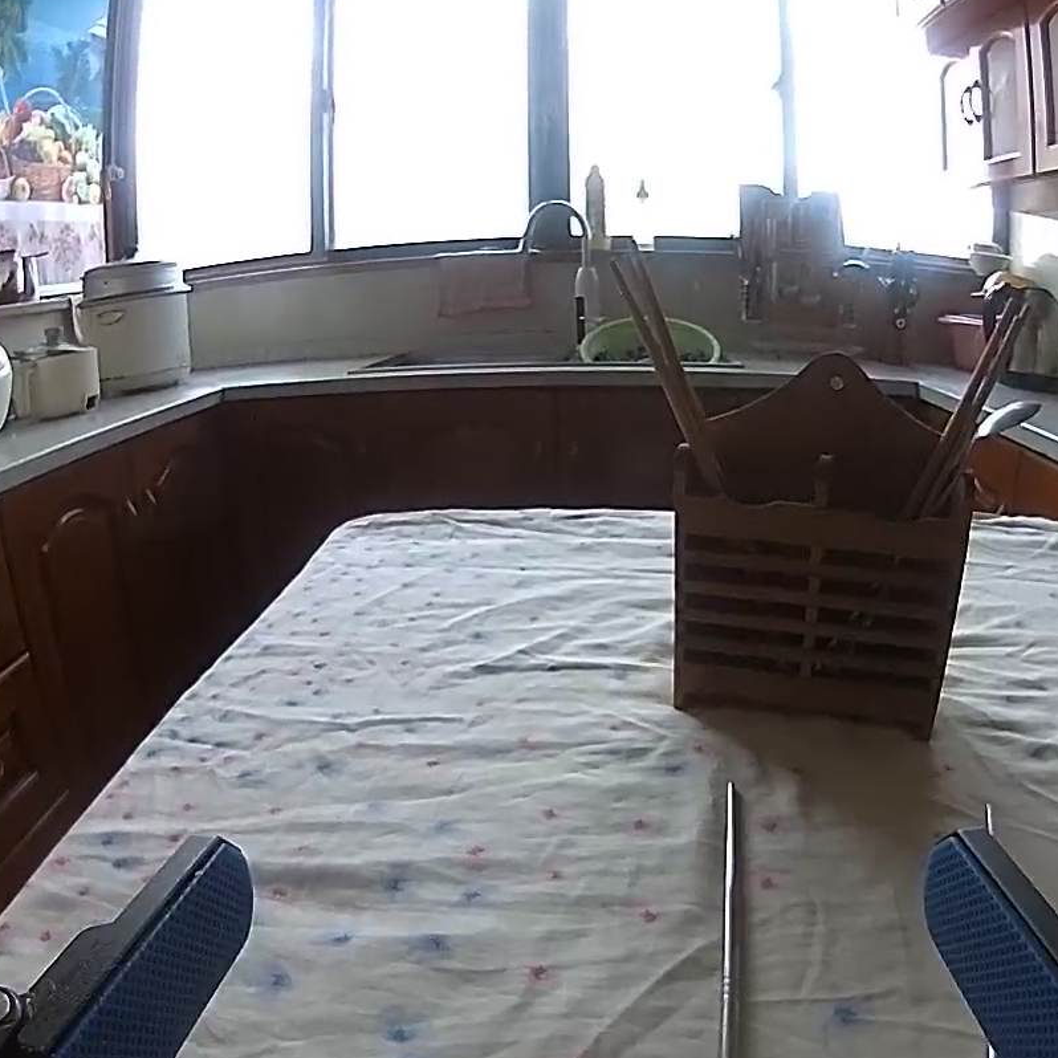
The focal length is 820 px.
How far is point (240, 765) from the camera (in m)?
0.375
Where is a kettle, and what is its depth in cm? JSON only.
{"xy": [1044, 338], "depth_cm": 146.4}
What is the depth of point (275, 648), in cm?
49.9
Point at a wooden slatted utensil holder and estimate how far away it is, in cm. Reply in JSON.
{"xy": [808, 601], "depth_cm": 39.2}
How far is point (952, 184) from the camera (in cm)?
176.0
